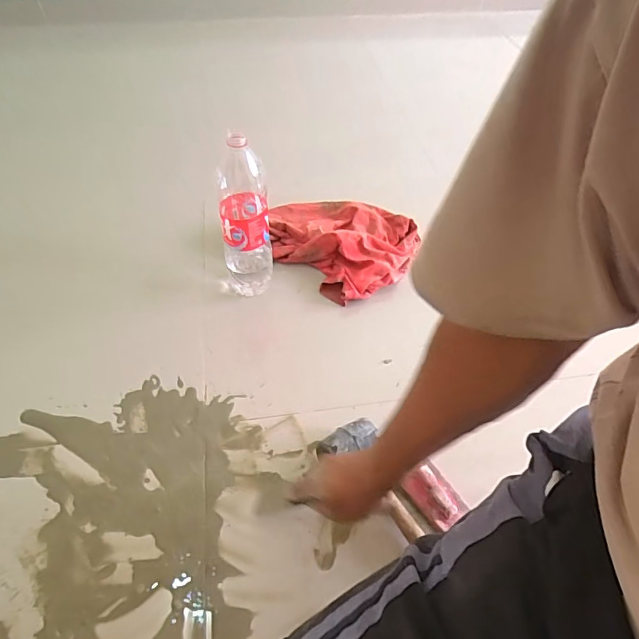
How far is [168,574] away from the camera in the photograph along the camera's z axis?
602 millimetres

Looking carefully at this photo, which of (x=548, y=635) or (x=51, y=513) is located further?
(x=51, y=513)

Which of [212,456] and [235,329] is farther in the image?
[235,329]

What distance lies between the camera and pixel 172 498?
66.6 centimetres

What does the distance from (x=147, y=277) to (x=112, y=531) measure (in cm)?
49.2

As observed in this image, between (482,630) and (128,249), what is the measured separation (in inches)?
51.16

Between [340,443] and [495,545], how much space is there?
345 mm

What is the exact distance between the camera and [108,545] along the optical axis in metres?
0.623

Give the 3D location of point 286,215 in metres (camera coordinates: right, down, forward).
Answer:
(-0.073, -0.230, 1.036)

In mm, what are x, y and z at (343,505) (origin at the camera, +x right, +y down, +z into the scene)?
(26, 204, 516)

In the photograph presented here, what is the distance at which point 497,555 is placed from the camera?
1.069 ft

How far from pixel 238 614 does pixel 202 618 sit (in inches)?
1.69

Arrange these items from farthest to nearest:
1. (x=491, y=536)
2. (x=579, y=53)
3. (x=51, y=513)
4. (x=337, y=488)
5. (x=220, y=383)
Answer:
1. (x=220, y=383)
2. (x=51, y=513)
3. (x=337, y=488)
4. (x=491, y=536)
5. (x=579, y=53)

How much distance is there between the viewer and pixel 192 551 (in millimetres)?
619

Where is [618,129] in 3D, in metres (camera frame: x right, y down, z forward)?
(0.102, -0.065, 0.161)

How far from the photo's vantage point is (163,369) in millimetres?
817

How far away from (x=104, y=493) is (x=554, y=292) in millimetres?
645

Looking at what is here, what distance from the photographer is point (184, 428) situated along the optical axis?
2.413ft

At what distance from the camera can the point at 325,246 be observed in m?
0.947

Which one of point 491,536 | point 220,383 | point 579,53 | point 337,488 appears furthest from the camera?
point 220,383

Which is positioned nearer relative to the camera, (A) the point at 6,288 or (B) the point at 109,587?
(B) the point at 109,587

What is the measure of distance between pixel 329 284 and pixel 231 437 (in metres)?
0.355

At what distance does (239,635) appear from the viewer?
564mm
